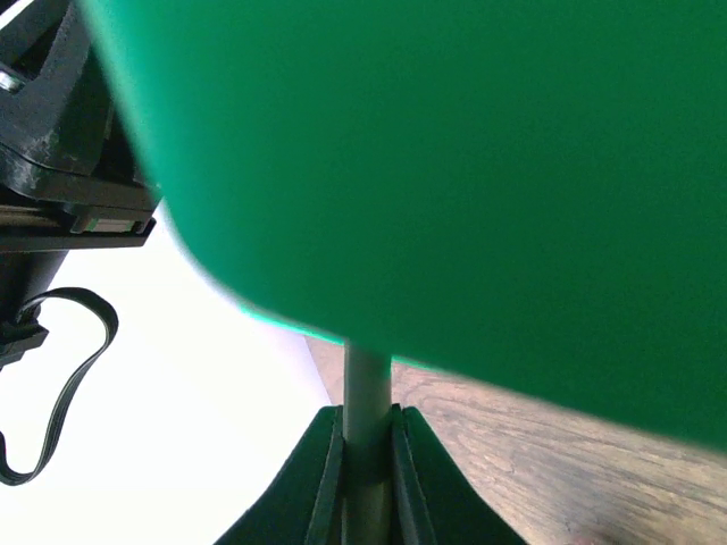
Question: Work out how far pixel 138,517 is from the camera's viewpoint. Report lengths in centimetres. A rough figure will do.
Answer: 60 centimetres

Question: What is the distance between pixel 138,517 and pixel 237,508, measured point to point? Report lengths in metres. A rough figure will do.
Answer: 0.13 metres

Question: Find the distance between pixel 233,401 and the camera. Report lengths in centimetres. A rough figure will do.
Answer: 65 centimetres

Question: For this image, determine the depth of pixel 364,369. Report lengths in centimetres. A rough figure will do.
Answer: 8 centimetres

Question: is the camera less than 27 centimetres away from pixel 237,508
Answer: no

